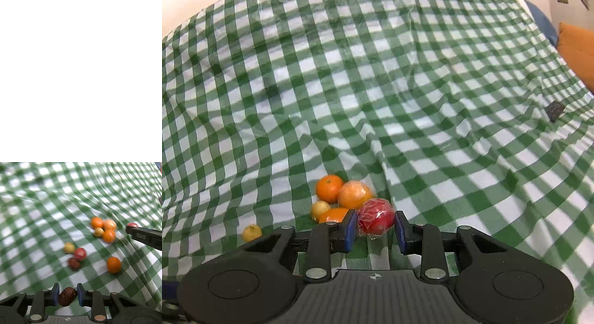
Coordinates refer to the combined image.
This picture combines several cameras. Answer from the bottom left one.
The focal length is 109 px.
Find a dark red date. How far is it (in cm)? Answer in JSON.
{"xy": [67, 298], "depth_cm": 13.5}
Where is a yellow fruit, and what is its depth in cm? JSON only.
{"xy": [69, 247], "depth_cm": 26.6}
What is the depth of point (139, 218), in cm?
32.7
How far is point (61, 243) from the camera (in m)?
0.292
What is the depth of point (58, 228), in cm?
32.0
